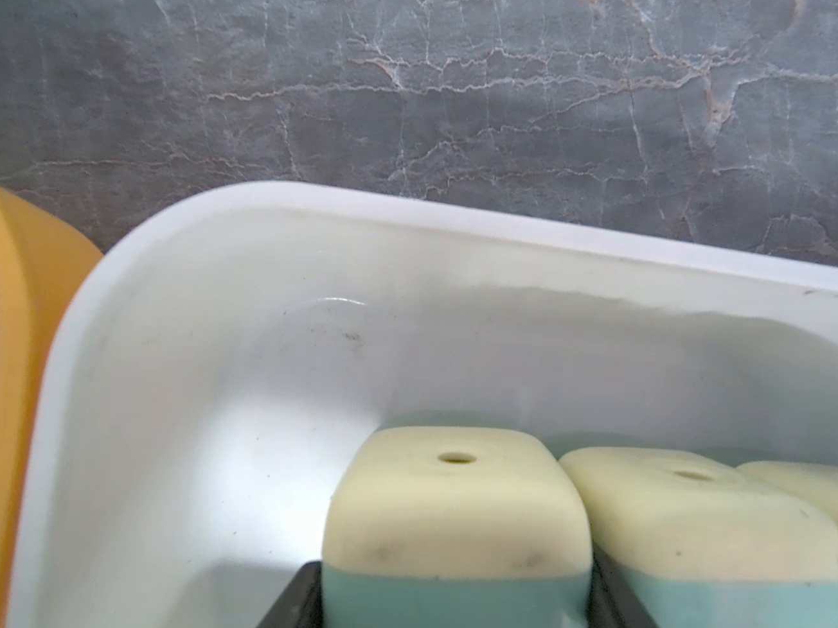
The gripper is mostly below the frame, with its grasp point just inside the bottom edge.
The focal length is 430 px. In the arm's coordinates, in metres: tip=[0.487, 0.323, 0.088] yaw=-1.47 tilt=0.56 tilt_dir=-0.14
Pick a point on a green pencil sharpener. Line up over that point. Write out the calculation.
Green pencil sharpener: pixel (454, 611)
Spot straight below the gripper: (453, 595)
Offset right in the image ≈ -0.002 m
Offset up in the image ≈ 0.006 m, after correcting for the viewing angle (in raw pixels, the point is below the landing spot)
Image right, in the arm's axes = (cos(yaw), sin(yaw)) = (cos(-1.47), sin(-1.47)) = (0.101, -0.995)
Image up, in the arm's axes = (-sin(yaw), cos(yaw)) = (0.995, 0.101)
Move = offset right * image right + offset up * image up = -0.002 * (0.101, -0.995) + 0.006 * (0.995, 0.101) = (0.006, 0.003) m
Target = tip + move = (0.487, 0.323) + (0.006, 0.003) = (0.493, 0.326) m
Length of the move = sqrt(0.006^2 + 0.003^2) = 0.007 m
Lined up before the move (within 0.02 m)? 0.007 < 0.02, so yes
